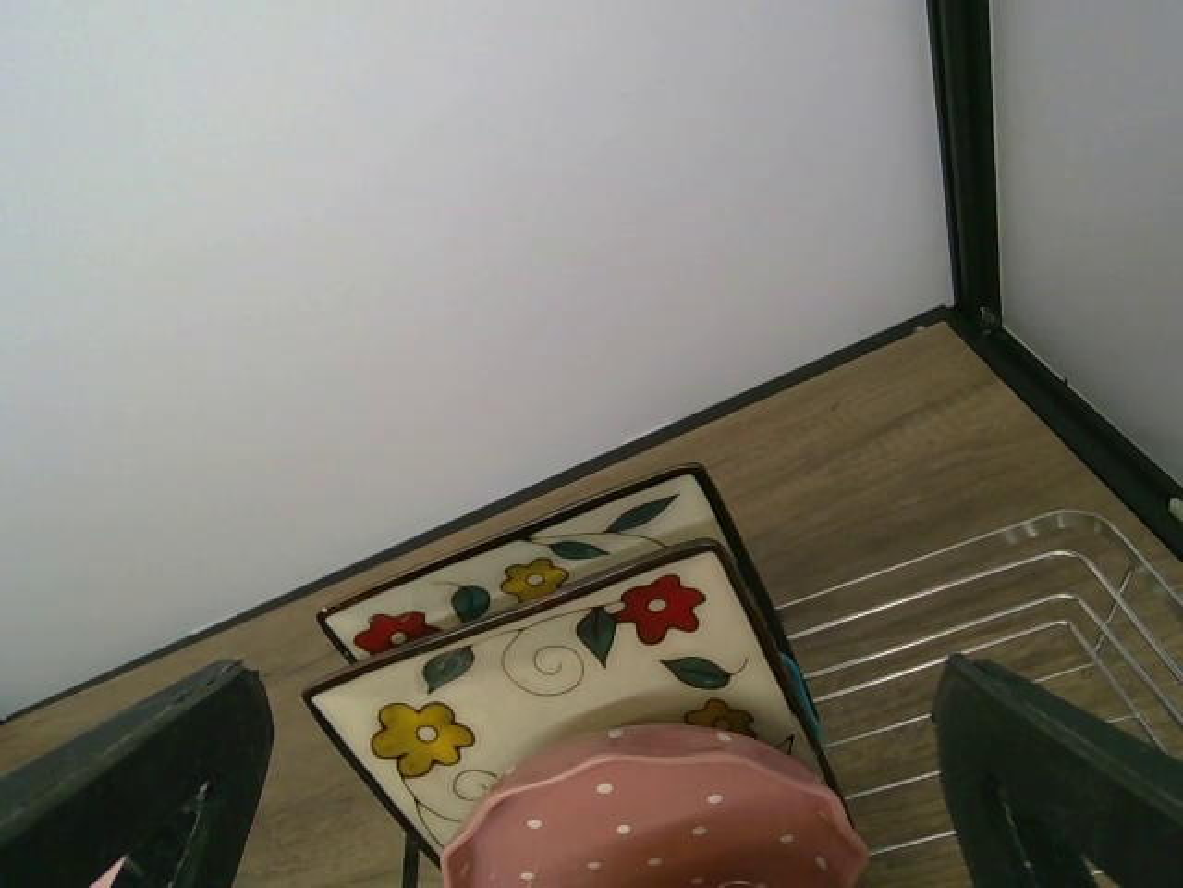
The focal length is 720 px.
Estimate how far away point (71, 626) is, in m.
0.773
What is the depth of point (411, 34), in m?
0.478
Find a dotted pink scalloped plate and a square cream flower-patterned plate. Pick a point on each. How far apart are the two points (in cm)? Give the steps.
Dotted pink scalloped plate: pixel (655, 805), depth ≈ 31.8 cm
Square cream flower-patterned plate: pixel (658, 639), depth ≈ 32.1 cm
Offset in the image plane ≈ 7.3 cm
Depth offset = 32.1 − 31.8 = 0.3 cm
Distance = √(offset in the image plane² + depth offset²) = √(7.3² + 0.3²) = 7.3 cm
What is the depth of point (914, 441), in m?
0.560
